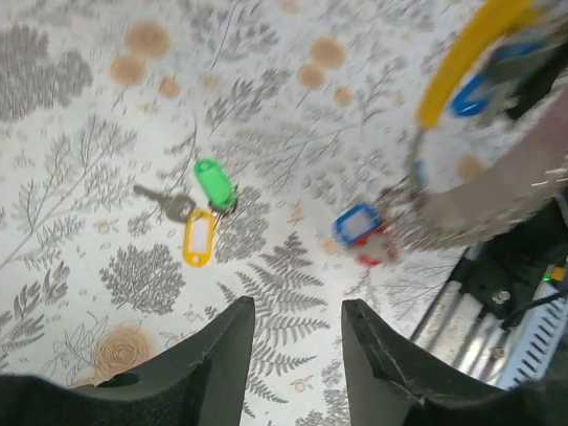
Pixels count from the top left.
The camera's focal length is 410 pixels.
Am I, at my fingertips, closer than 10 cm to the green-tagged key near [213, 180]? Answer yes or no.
No
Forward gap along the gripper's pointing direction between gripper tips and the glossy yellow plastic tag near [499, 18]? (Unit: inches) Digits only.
3.5
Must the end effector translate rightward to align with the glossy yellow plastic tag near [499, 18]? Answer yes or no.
Yes
